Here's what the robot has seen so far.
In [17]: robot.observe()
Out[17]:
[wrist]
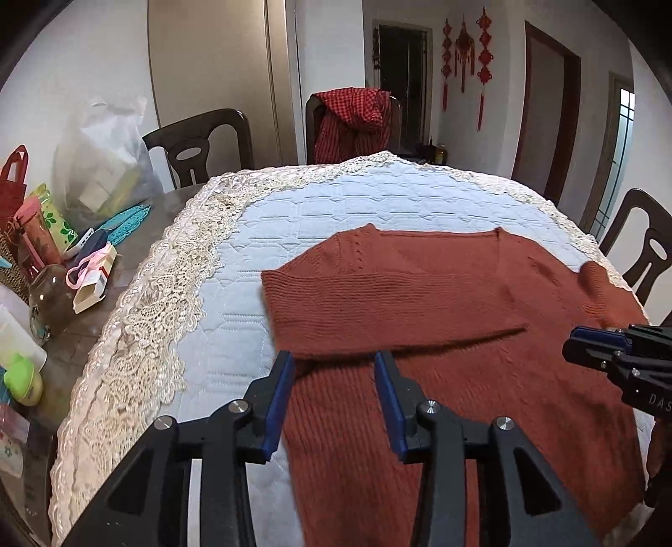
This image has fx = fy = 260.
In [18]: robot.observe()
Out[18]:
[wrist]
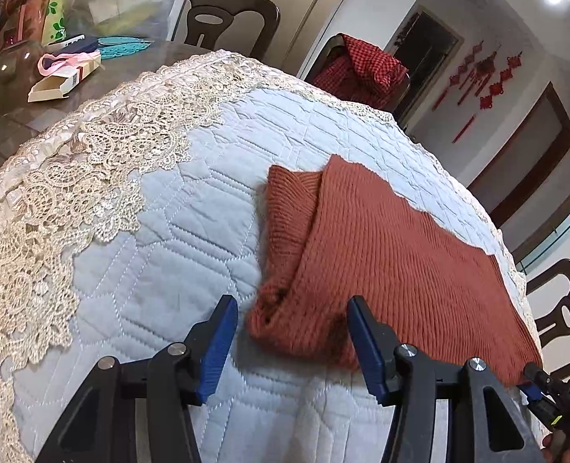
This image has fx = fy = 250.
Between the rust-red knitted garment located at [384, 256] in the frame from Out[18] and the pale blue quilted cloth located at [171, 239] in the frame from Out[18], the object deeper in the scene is the rust-red knitted garment.
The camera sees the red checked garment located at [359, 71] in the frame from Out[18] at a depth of 799 mm.
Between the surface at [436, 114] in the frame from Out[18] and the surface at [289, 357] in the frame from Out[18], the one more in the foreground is the surface at [289, 357] in the frame from Out[18].
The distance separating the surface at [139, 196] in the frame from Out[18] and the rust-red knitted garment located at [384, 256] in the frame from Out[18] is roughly 168 mm.
